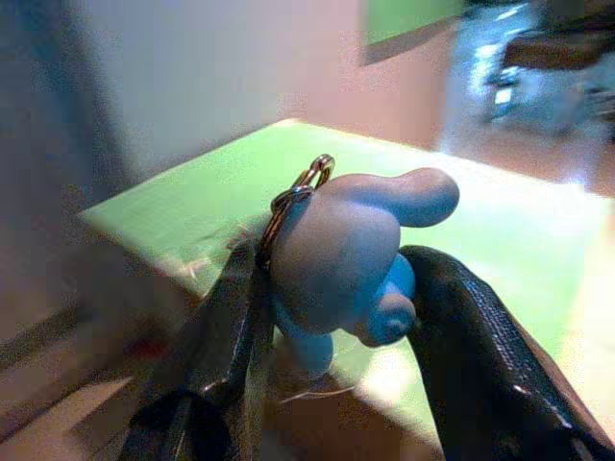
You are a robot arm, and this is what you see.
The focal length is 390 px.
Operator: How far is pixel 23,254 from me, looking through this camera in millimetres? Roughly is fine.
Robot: Somewhere near 721 mm.
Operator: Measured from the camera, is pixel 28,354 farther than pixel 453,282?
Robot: Yes.
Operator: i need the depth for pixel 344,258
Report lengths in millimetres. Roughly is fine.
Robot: Roughly 77 mm from the viewpoint.
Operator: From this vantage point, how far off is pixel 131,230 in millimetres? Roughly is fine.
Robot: About 534 mm.
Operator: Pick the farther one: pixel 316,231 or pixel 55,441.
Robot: Pixel 55,441 is deeper.
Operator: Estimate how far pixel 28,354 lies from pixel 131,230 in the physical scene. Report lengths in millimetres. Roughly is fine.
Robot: Straight line: 452 mm.
